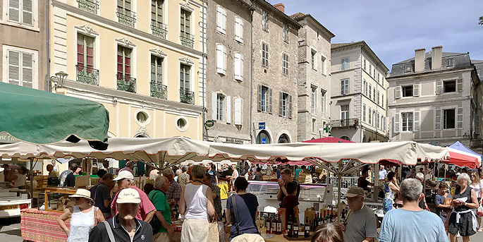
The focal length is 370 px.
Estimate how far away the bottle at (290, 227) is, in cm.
593.8
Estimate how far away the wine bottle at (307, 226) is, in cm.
598.0
